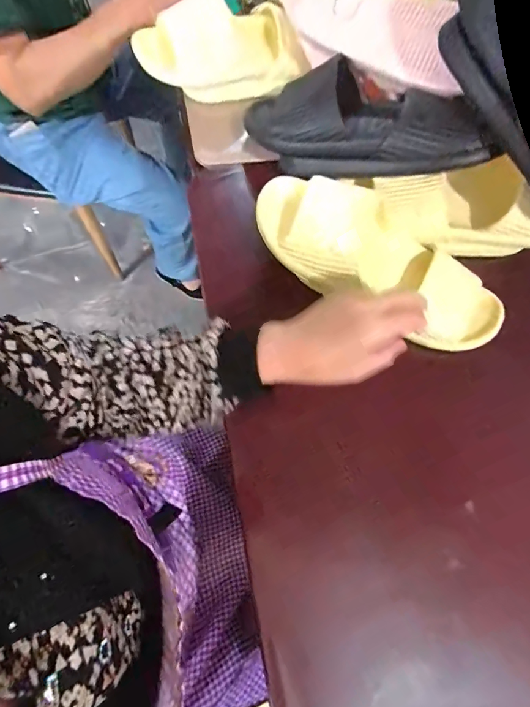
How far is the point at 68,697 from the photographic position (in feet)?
0.64

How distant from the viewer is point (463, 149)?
0.42 m

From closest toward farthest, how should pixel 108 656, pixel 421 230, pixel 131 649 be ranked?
pixel 108 656 → pixel 131 649 → pixel 421 230

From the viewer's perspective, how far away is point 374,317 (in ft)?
1.08

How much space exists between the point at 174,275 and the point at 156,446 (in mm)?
805

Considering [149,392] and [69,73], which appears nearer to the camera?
[149,392]

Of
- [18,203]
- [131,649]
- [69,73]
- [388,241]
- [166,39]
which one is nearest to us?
[131,649]

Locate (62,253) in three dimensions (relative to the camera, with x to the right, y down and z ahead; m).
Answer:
(-0.681, -0.335, 1.278)

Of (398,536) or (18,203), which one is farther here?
(18,203)

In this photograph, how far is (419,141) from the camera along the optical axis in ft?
1.40

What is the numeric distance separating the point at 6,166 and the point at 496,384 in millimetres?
1057

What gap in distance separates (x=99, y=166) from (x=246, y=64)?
1.574ft

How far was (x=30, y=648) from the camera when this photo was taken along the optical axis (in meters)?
0.18

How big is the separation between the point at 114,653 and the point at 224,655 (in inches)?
13.16

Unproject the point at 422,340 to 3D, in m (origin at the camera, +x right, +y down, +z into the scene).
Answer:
(0.179, -0.014, 0.431)

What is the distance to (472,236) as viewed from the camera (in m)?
0.46

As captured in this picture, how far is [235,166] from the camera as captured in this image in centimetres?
52.0

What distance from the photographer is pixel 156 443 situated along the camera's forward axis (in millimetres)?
529

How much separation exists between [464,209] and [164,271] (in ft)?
3.05

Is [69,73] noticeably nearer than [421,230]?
No

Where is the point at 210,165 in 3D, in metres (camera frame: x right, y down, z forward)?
(-0.075, -0.257, 0.519)

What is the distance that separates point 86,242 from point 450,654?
4.606ft

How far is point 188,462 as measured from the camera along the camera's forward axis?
0.55 m
